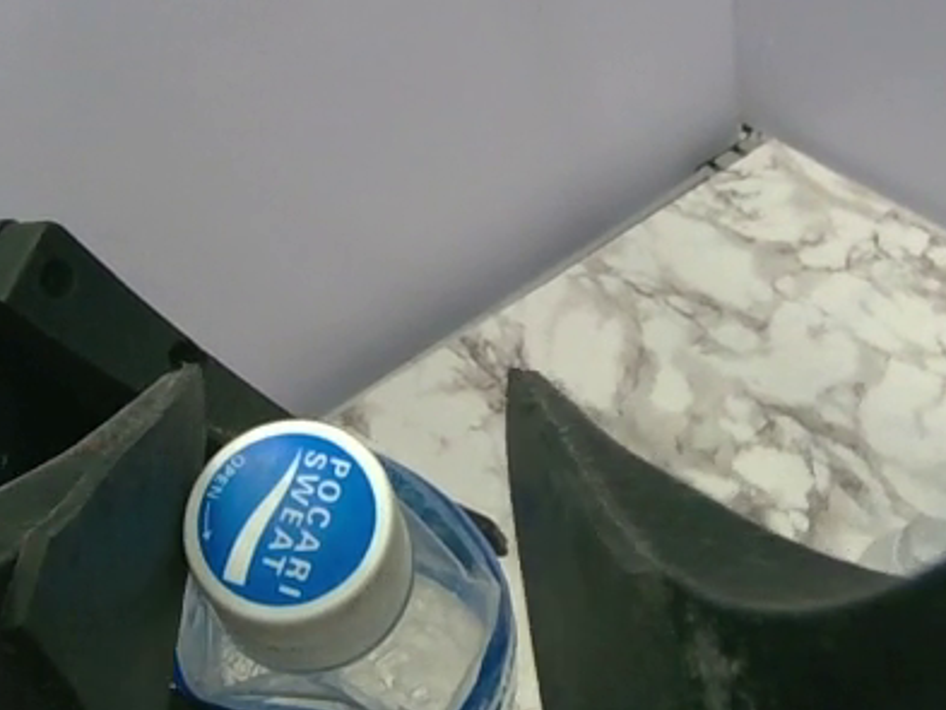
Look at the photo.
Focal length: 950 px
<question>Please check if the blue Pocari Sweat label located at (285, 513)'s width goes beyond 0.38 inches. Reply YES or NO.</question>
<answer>YES</answer>
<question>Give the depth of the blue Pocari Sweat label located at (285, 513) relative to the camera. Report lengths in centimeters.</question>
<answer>Close to 12.8 centimeters.</answer>
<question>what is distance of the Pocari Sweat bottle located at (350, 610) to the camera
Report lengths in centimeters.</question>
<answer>Depth: 12.4 centimeters.</answer>
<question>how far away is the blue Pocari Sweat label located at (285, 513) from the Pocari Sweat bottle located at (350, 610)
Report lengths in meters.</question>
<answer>I get 0.015 meters.</answer>
